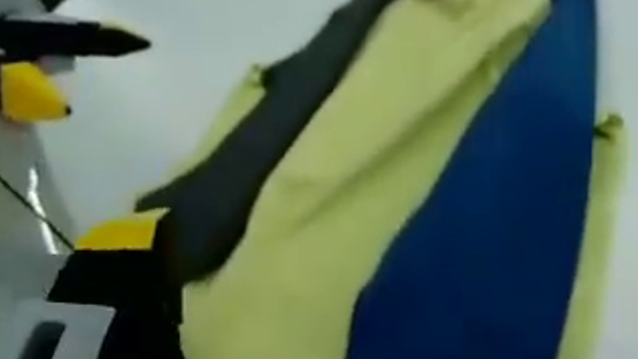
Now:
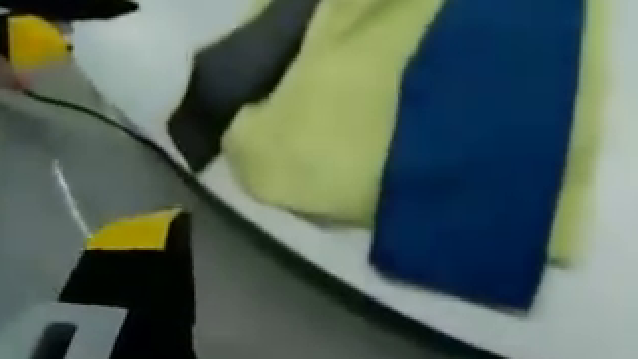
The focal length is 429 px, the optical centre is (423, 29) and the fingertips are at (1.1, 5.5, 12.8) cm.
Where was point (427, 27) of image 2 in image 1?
[395, 236]
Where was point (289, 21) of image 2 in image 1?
[238, 183]
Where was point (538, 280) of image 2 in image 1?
out of view
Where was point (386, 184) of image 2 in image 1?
out of view
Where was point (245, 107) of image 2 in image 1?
[187, 286]
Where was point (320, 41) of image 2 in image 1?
[268, 225]
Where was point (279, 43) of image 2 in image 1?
[232, 202]
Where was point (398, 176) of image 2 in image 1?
out of view
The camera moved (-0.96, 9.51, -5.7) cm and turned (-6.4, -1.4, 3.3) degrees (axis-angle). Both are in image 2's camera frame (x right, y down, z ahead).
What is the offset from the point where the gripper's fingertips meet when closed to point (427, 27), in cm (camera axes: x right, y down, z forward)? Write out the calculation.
Match in image 1: (395, 236)
Lens distortion: too large to triangulate
Depth by eye ~ 28.2 cm
Right of the camera = (x - centre x) * depth / focal length = (427 - 423) * 28.2 / 429 = 0.3 cm
Down from the camera = (y - centre y) * depth / focal length = (27 - 29) * 28.2 / 429 = -0.1 cm
From the fingertips = (right, down, depth) - fingertips = (0.3, -0.1, 28.2) - (1.1, 5.5, 12.8) = (-0.8, -5.6, 15.4) cm
Between the fingers? no
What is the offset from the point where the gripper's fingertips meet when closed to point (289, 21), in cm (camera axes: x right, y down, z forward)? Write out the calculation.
Match in image 1: (238, 183)
Lens distortion: too large to triangulate
Depth by eye ~ 35.0 cm
Right of the camera ~ -11.2 cm
Down from the camera ~ -0.7 cm
From the fingertips = (right, down, depth) - fingertips = (-11.2, -0.7, 35.0) - (1.1, 5.5, 12.8) = (-12.3, -6.2, 22.2) cm
Between the fingers? no
